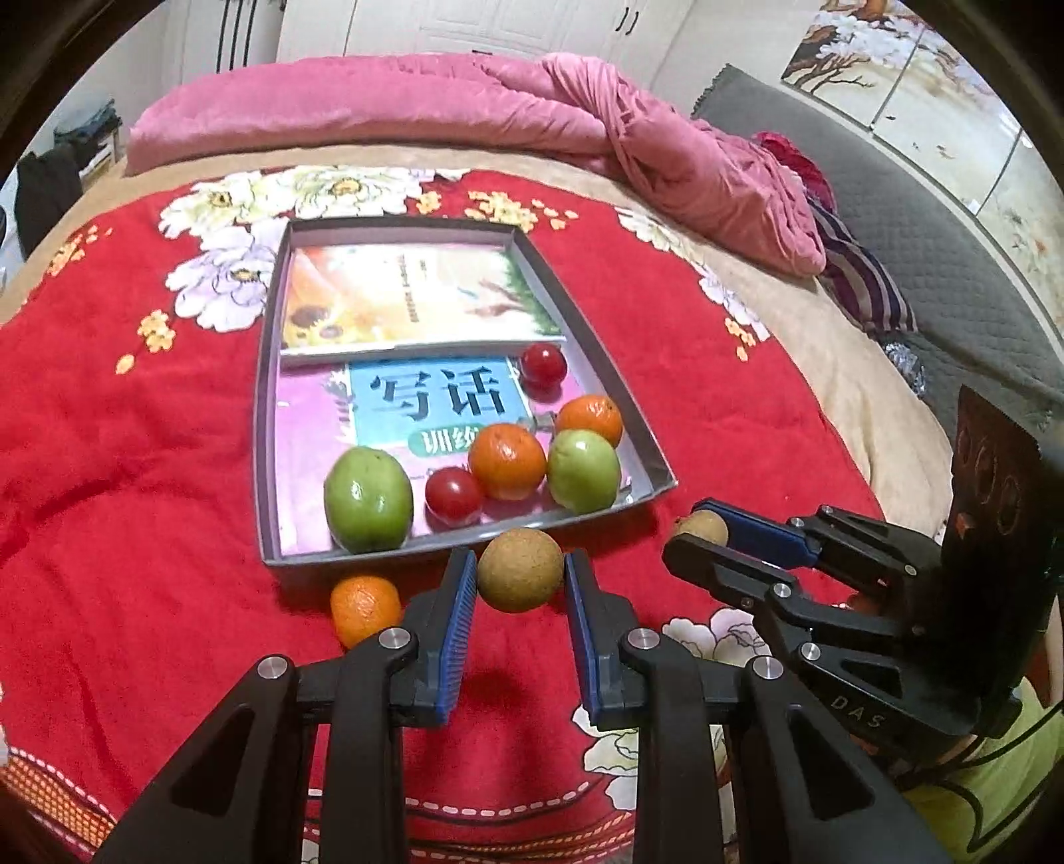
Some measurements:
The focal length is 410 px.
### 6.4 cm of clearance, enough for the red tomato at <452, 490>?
Yes.

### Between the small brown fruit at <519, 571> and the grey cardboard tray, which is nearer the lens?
The small brown fruit.

